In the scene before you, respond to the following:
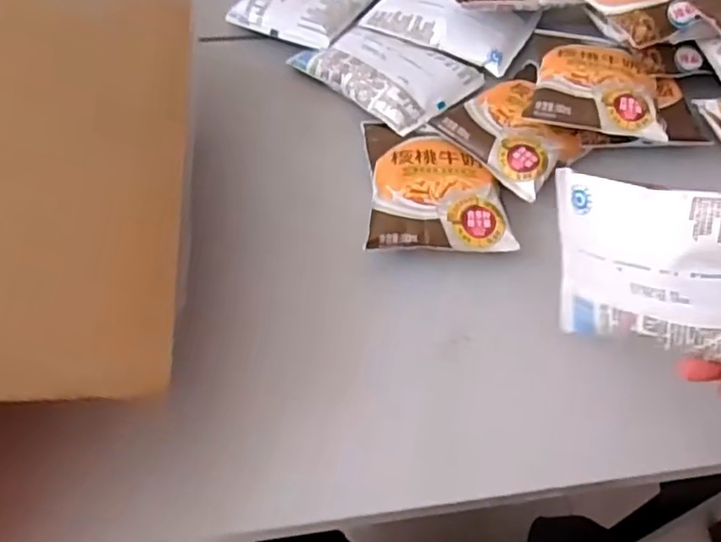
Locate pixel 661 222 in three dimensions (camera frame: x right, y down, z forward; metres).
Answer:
(0.145, -0.024, 0.289)

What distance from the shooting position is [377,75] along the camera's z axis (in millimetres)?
489

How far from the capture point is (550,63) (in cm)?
46.1

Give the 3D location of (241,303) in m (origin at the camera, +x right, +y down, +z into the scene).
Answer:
(-0.081, 0.023, 0.470)

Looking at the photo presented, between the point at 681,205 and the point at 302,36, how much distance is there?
35.5 cm

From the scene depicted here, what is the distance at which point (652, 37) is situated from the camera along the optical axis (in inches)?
17.85

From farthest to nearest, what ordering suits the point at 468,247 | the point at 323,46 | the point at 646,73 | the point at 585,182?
the point at 323,46, the point at 646,73, the point at 468,247, the point at 585,182

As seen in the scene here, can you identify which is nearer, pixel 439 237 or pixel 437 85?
pixel 439 237

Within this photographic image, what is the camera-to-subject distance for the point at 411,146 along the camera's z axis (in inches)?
17.82

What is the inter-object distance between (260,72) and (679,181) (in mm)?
327

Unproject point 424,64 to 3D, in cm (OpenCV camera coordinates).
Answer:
(5.1, -16.0, 49.5)

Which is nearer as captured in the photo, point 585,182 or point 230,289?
point 585,182

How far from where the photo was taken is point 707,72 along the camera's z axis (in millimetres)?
474

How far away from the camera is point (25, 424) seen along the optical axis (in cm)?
38.8

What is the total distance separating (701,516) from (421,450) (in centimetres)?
82.2

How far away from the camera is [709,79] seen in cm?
47.0

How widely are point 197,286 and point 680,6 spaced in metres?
0.412

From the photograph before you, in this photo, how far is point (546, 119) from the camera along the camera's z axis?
16.95 inches

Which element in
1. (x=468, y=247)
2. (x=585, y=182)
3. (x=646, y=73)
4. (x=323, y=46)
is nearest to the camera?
(x=585, y=182)

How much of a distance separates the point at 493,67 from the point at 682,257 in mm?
273

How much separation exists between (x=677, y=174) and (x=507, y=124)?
0.130m

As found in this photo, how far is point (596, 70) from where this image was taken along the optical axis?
0.442m
